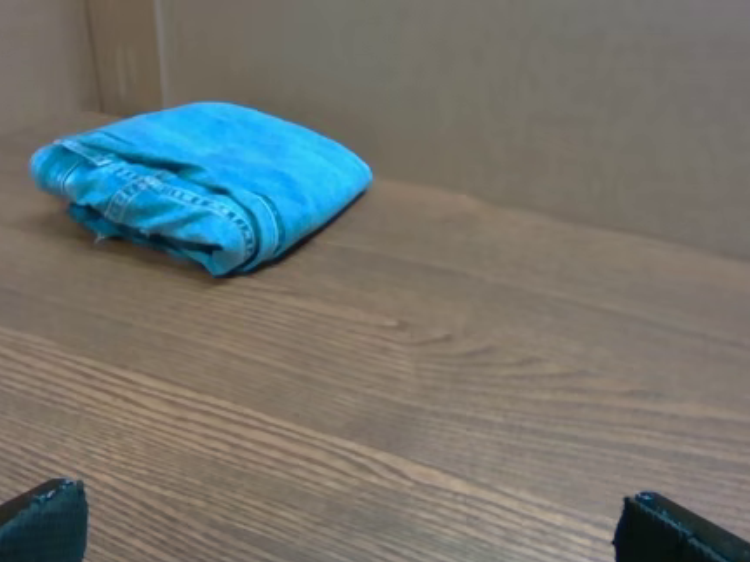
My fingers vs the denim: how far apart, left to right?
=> The left/right displacement of the denim relative to the tool tip is 11.7 centimetres to the left.
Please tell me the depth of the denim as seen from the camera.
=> The camera sees the denim at a depth of 42.7 centimetres.
